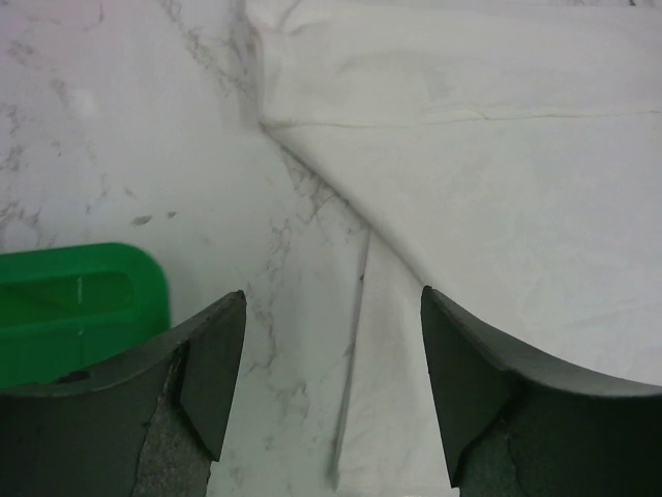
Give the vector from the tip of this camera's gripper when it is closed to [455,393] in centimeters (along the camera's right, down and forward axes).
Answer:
(3.3, 2.0, -4.1)

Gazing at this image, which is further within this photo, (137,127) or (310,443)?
(137,127)

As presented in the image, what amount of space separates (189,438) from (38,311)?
4.69 inches

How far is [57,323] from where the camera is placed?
0.607 feet

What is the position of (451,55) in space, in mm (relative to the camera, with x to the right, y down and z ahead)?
(83, -141, 291)

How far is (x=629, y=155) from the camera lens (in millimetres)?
306

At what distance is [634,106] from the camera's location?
0.321m

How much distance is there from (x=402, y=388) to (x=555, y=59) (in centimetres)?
28.0

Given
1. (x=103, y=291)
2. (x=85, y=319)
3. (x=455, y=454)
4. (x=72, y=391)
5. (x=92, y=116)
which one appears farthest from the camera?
(x=92, y=116)

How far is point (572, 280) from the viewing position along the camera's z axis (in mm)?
263

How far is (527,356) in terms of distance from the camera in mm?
86

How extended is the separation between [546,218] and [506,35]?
150mm

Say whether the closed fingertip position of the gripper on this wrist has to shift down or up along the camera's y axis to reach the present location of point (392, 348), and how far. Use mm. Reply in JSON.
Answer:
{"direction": "down", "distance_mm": 36}

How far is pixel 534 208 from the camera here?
271 millimetres

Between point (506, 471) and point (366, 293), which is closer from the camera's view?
point (506, 471)

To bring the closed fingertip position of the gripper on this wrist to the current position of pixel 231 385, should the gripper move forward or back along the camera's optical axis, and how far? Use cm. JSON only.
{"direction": "back", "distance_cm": 2.2}

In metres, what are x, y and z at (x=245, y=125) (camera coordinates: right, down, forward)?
(-0.054, -0.073, 0.239)

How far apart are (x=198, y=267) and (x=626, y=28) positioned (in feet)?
1.321

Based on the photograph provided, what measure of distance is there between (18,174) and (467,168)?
0.839ft

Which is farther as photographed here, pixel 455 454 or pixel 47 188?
pixel 47 188

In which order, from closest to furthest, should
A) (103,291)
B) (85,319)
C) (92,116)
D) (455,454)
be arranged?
(455,454) < (103,291) < (85,319) < (92,116)

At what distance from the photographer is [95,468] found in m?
0.061

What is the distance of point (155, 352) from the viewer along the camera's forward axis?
0.293 feet

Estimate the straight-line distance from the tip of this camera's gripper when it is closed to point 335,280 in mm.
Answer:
77

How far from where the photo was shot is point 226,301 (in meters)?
0.131

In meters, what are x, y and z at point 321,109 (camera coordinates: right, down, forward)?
(-0.010, -0.084, 0.242)

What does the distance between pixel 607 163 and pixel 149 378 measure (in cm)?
33.7
